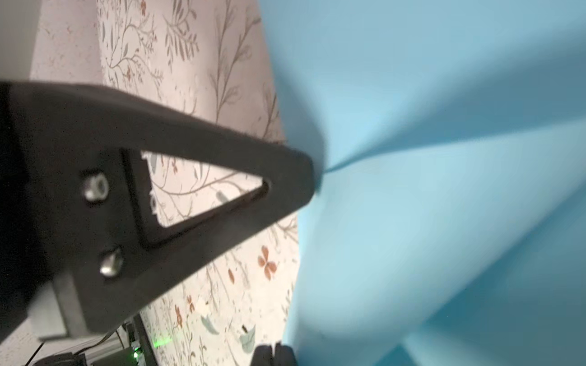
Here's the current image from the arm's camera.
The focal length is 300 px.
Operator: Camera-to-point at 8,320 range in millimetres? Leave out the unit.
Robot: 74
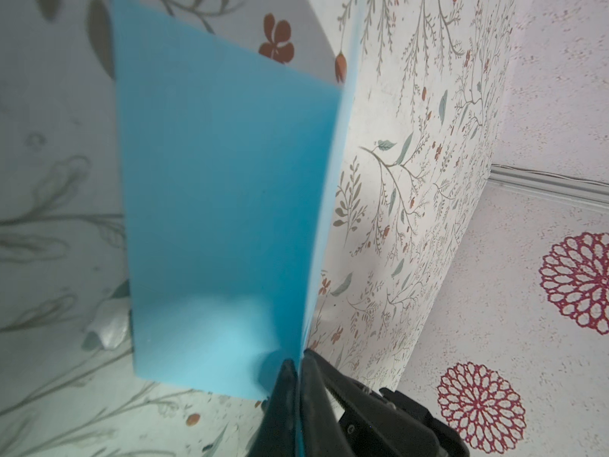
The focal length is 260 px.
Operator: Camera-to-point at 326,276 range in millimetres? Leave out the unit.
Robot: 168
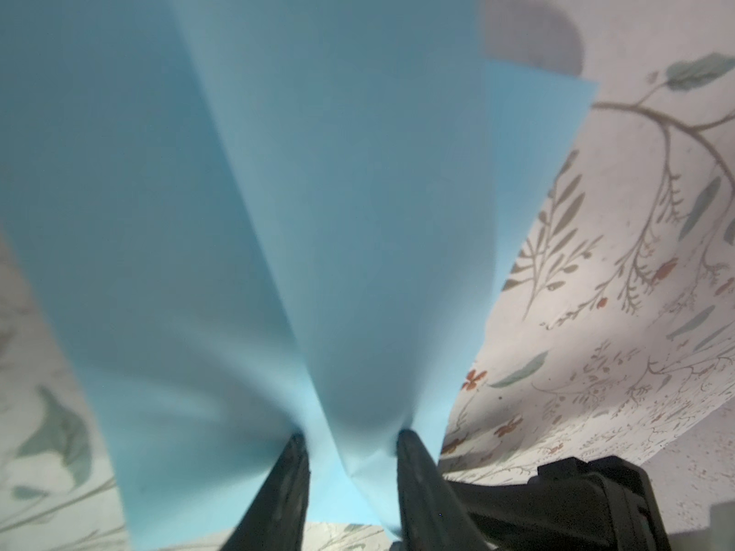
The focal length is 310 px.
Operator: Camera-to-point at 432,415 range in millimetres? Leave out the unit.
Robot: 111
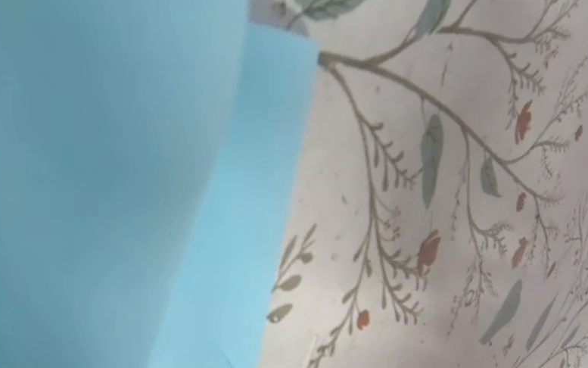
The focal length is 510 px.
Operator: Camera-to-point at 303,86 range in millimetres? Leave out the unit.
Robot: 97
